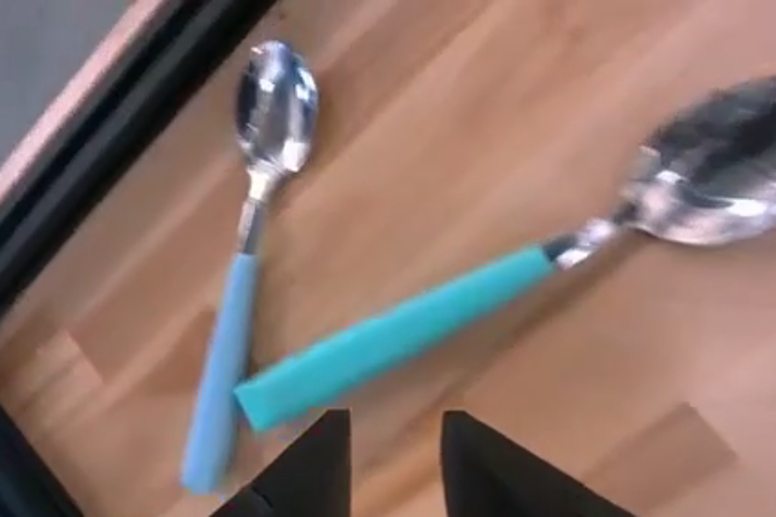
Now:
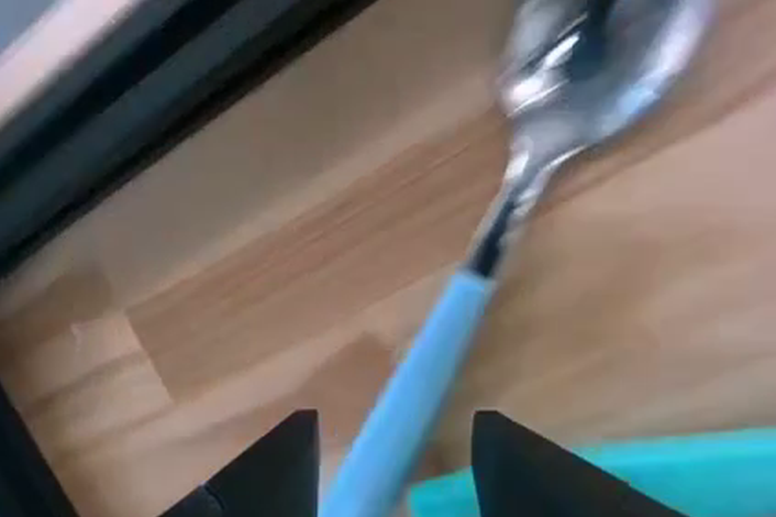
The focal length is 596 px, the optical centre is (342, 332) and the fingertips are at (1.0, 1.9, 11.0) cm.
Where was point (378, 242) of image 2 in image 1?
[196, 249]
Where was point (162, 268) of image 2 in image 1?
[87, 294]
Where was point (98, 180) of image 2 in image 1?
[39, 247]
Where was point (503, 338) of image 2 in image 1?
[272, 287]
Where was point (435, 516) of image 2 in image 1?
[249, 396]
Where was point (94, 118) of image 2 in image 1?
[29, 211]
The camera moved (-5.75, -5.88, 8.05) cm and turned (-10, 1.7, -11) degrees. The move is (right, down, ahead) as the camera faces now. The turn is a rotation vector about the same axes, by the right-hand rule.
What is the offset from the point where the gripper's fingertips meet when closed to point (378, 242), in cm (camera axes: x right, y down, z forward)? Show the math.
Match in image 1: (196, 249)
Lens distortion: small
Without the rotation = (196, 249) rotated by (10, -1.7, 11) degrees = (200, 109)
Parallax in x = 200 − 378 = -178 px
Pixels from centre = 200 − 342 = -142 px
Depth = (focal length × move right − pixels from centre × move ahead) / parallax = (596 × (-5.75) − (-142) × 8.05) / (-178) = (-3427 − (-1143.1)) / (-178) = -2283.9 / (-178) = 12.8 cm
Right of the camera = (x − centre x) × depth / focal length = (378 − 342) × 12.8 / 596 = 0.8 cm
Down from the camera = (y − centre y) × depth / focal length = (242 − 332) × 12.8 / 596 = -1.9 cm
Offset = (right, down, depth) − fingertips = (0.8, -1.9, 12.8) − (1.0, 1.9, 11.0) = (-0.2, -3.8, 1.8) cm
Would the fingertips close on that exact spot? no
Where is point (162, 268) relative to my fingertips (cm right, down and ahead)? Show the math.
Match in image 1: (87, 294)
Lens distortion: small
Without the rotation = (87, 294) rotated by (10, -1.7, 11) degrees = (79, 134)
Parallax in y = 134 − 268 = -134 px
Pixels from centre = 134 − 332 = -198 px
Depth = (focal length × move down − pixels from centre × move ahead) / parallax = (596 × (-5.88) − (-198) × 8.05) / (-134) = (-3504.48 − (-1593.9)) / (-134) = -1910.58 / (-134) = 14.3 cm
Right of the camera = (x − centre x) × depth / focal length = (162 − 342) × 14.3 / 596 = -4.3 cm
Down from the camera = (y − centre y) × depth / focal length = (268 − 332) × 14.3 / 596 = -1.5 cm
Offset = (right, down, depth) − fingertips = (-4.3, -1.5, 14.3) − (1.0, 1.9, 11.0) = (-5.3, -3.4, 3.3) cm
Would the fingertips close on that exact spot? no
